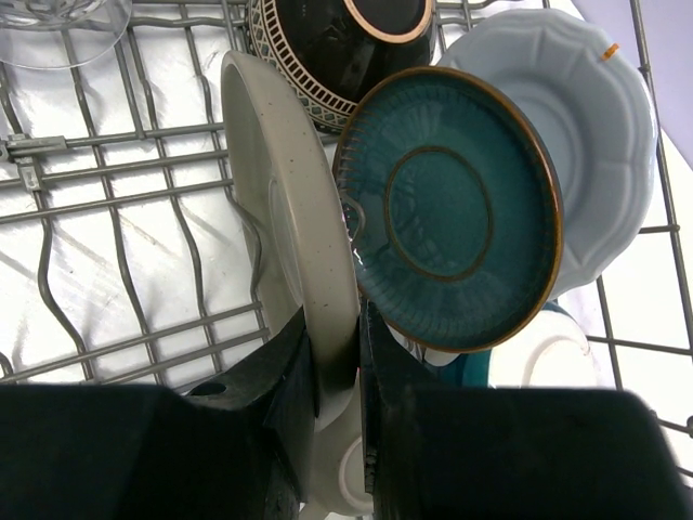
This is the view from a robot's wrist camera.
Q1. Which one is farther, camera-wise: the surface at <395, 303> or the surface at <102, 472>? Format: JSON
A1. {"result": "surface at <395, 303>"}

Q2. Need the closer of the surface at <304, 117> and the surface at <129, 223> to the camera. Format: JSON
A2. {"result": "surface at <304, 117>"}

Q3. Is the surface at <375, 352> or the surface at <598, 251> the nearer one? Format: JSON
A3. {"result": "surface at <375, 352>"}

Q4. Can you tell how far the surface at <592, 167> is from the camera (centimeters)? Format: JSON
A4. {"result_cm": 19.1}

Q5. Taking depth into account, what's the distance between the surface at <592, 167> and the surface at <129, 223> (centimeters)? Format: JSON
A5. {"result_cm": 22.6}

